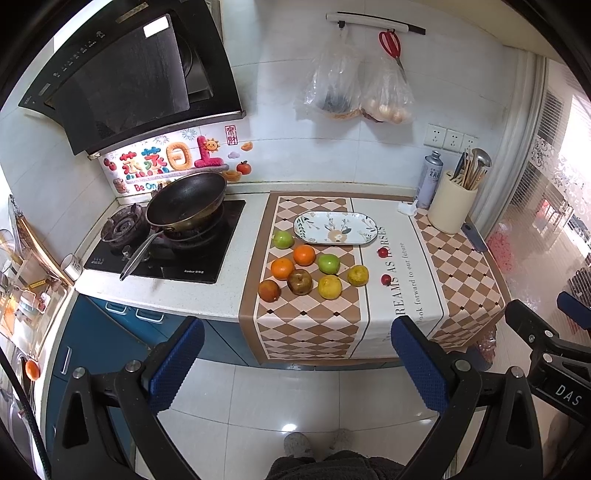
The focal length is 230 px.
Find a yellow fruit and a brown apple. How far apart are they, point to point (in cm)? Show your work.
Yellow fruit: at (329, 286), depth ≈ 55.6 cm
Brown apple: at (299, 282), depth ≈ 56.0 cm
Difference across the image ≈ 7.5 cm
Depth difference = 56.0 − 55.6 = 0.4 cm
Total distance = √(difference across the image² + depth difference²) = √(7.5² + 0.4²) = 7.5 cm
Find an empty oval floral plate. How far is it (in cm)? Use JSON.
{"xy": [335, 228], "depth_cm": 75.4}
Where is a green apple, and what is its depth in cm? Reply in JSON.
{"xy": [284, 239], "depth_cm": 67.5}
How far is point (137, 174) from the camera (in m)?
0.86
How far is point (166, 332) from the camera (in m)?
0.76
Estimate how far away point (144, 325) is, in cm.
75.9
